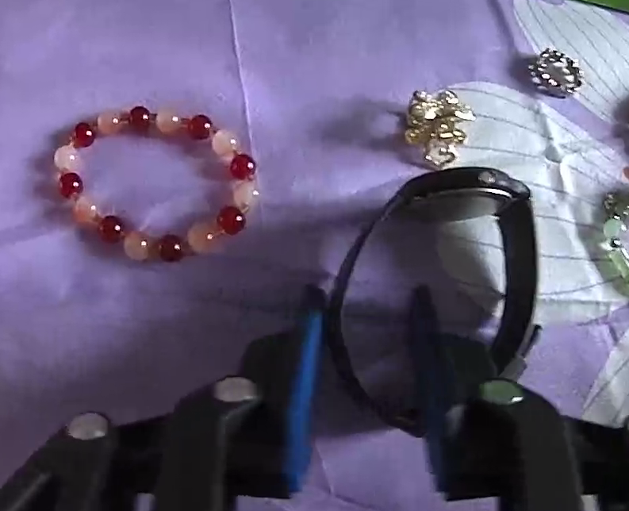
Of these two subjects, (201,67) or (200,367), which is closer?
(200,367)

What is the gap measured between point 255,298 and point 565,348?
0.311ft

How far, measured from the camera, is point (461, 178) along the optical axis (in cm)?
11.8

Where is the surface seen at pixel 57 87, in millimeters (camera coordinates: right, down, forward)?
(-91, -54, 145)

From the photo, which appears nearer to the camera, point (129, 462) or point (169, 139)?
point (129, 462)

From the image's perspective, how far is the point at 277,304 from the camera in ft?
0.43

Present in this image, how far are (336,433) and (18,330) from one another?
0.305ft

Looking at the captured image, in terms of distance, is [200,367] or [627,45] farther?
[627,45]

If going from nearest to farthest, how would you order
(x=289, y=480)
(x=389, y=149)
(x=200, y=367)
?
(x=289, y=480), (x=200, y=367), (x=389, y=149)

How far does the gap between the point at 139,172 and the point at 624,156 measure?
0.18 metres

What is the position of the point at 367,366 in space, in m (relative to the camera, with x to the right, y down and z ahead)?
(0.014, 0.030, 0.129)

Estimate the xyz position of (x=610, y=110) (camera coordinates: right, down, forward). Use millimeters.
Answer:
(122, -56, 168)

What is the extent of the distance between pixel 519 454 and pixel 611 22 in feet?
0.72

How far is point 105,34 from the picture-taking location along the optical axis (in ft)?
0.51

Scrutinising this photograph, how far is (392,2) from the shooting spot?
17.2cm

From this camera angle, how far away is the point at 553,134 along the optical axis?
16.0 centimetres

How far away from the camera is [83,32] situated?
0.15 meters

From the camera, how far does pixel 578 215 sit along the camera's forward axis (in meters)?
0.15

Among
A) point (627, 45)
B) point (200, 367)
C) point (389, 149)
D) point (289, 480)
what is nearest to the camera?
point (289, 480)

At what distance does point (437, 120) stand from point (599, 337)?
0.09 meters

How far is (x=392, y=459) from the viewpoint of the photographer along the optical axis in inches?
4.83

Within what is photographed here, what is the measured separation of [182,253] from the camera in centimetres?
13.2

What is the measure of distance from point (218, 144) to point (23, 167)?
0.07m
